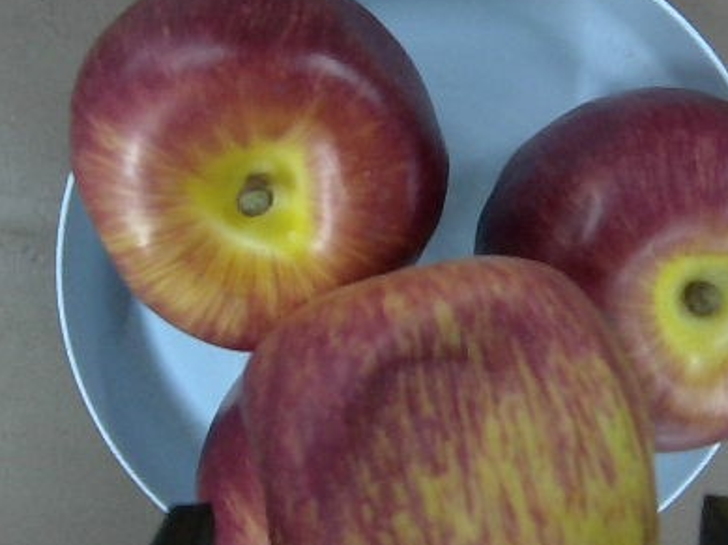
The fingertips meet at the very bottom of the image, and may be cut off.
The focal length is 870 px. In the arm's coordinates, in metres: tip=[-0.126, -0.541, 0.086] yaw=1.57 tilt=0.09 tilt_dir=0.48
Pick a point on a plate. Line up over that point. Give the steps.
Plate: at (521, 27)
Spot straight below the gripper: (420, 362)
Offset right in the picture: about 0.026 m
Offset up in the picture: about 0.092 m
Picture right, in the arm's axes = (cos(yaw), sin(yaw)) = (cos(1.57), sin(1.57)) = (0.001, 1.000)
Picture up, in the arm's axes = (-sin(yaw), cos(yaw)) = (-1.000, 0.001)
Move = offset right * picture right + offset up * picture up = 0.026 * (0.001, 1.000) + 0.092 * (-1.000, 0.001) = (-0.092, 0.026) m
Target = tip + move = (-0.126, -0.541) + (-0.092, 0.026) = (-0.218, -0.515) m
Length of the move = sqrt((-0.092)^2 + 0.026^2) = 0.096 m
Already lined up (within 0.02 m)? 0.096 >= 0.02, so no
